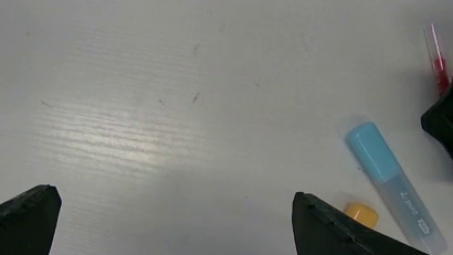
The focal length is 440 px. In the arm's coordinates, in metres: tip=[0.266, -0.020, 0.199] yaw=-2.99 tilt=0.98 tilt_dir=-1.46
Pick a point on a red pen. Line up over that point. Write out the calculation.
Red pen: pixel (436, 57)
Spot straight below the gripper: (166, 196)
Gap right in the picture ~ 0.219 m
Gap up in the picture ~ 0.114 m
Picture right, in the arm's axes = (cos(yaw), sin(yaw)) = (cos(-2.99), sin(-2.99)) = (-0.989, -0.151)
Picture up, in the arm's axes = (-sin(yaw), cos(yaw)) = (0.151, -0.989)
Move = gap right * picture right + gap up * picture up = 0.219 * (-0.989, -0.151) + 0.114 * (0.151, -0.989) = (-0.199, -0.146) m
New position = tip + move = (0.266, -0.020) + (-0.199, -0.146) = (0.067, -0.166) m
Length of the move = sqrt((-0.199)**2 + (-0.146)**2) = 0.247 m
Lined up to begin with (within 0.02 m)? 0.247 >= 0.02, so no
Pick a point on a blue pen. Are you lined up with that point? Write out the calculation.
Blue pen: pixel (365, 140)
Spot straight below the gripper: (166, 196)
Gap right in the picture ~ 0.150 m
Gap up in the picture ~ 0.044 m
Picture right, in the arm's axes = (cos(yaw), sin(yaw)) = (cos(-2.99), sin(-2.99)) = (-0.989, -0.151)
Picture up, in the arm's axes = (-sin(yaw), cos(yaw)) = (0.151, -0.989)
Move = gap right * picture right + gap up * picture up = 0.150 * (-0.989, -0.151) + 0.044 * (0.151, -0.989) = (-0.142, -0.066) m
New position = tip + move = (0.266, -0.020) + (-0.142, -0.066) = (0.124, -0.086) m
Length of the move = sqrt((-0.142)**2 + (-0.066)**2) = 0.157 m
Lined up (within 0.02 m)? 0.157 >= 0.02, so no
